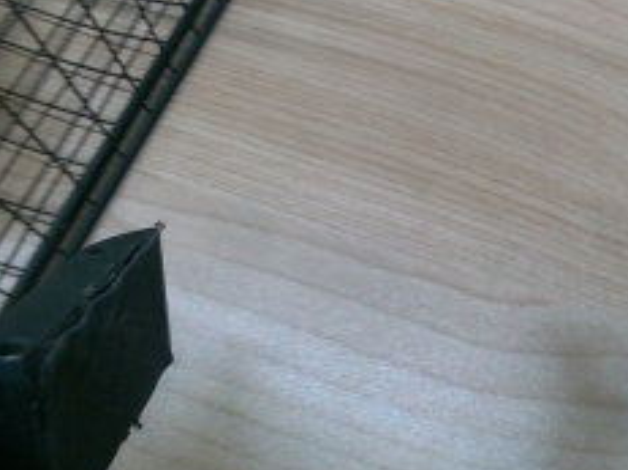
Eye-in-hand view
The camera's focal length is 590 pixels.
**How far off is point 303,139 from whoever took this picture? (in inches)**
It's roughly 5.5 inches from the lens.

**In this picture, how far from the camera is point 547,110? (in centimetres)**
I'd say 13.6 centimetres.

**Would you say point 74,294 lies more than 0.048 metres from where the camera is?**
Yes.

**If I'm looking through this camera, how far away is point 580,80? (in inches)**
5.4 inches.

